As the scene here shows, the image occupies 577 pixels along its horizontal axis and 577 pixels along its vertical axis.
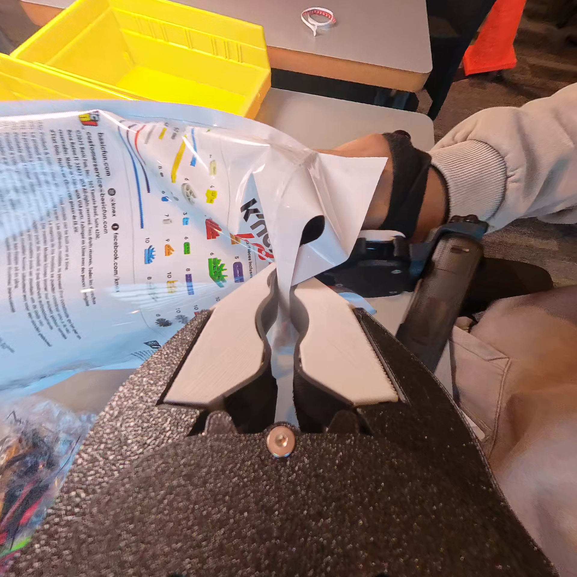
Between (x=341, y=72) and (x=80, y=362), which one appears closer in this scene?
(x=80, y=362)

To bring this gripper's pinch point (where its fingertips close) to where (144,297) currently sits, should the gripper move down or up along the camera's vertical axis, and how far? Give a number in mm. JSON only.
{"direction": "down", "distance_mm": 20}

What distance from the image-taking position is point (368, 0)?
50.8cm

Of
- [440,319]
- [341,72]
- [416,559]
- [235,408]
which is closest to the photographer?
[416,559]

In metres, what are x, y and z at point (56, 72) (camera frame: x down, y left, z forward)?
(-0.278, 0.299, 0.312)

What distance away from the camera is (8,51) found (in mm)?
423

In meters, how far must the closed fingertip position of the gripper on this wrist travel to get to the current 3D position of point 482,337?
0.340

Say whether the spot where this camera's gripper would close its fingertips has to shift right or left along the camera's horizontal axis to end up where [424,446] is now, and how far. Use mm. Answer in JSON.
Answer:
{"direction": "right", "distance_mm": 31}

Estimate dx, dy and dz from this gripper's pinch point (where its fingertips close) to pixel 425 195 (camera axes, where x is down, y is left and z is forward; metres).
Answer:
(-0.053, -0.099, 0.023)

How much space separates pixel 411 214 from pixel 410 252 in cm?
3.7

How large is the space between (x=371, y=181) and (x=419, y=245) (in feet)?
0.170

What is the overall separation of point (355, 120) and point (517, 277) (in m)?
0.392

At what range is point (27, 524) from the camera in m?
0.226

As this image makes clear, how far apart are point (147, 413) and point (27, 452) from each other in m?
0.343

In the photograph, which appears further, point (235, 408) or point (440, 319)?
point (440, 319)

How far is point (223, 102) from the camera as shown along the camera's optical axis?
18.03 inches

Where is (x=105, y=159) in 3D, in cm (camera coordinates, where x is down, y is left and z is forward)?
(-7.5, 10.6, 14.0)

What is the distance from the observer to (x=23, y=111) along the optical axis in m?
0.140

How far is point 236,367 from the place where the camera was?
0.239 ft

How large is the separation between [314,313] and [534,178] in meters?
0.245

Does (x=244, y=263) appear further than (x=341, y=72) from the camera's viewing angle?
No

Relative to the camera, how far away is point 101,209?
0.466ft

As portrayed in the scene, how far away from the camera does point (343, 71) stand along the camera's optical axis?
0.446m

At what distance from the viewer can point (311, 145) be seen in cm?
43.9

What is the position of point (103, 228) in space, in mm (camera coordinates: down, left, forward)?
(-35, 108, 142)

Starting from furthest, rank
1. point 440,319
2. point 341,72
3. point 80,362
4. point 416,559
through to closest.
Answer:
point 341,72 → point 80,362 → point 440,319 → point 416,559

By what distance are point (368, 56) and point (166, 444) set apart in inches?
24.49
